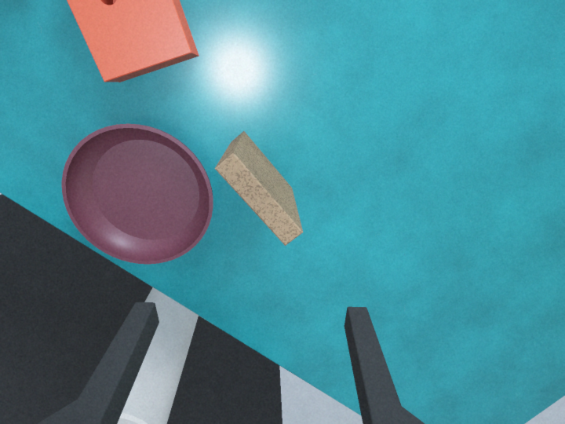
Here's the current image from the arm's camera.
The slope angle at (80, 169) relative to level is 55°.
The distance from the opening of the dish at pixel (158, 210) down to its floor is 0.018 m.
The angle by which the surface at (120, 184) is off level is 0°.
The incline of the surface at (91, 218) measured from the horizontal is 53°.
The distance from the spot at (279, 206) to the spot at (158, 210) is 0.135 m.
